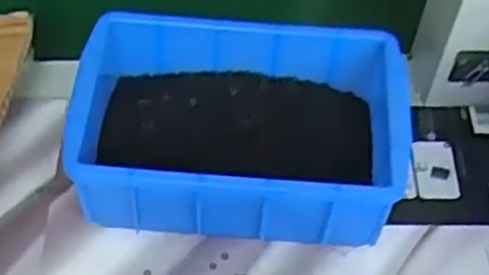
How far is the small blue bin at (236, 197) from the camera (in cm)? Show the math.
Endpoints: (67, 117), (412, 141)
Actual span ≈ 16.3 cm
Span in the image = √((412 − 67)² + (141 − 117)²) = 346 px
Focal length ≈ 730 px
Distance from the camera = focal length × actual span / span in the image = 730 × 16.3 / 346 = 34.4 cm
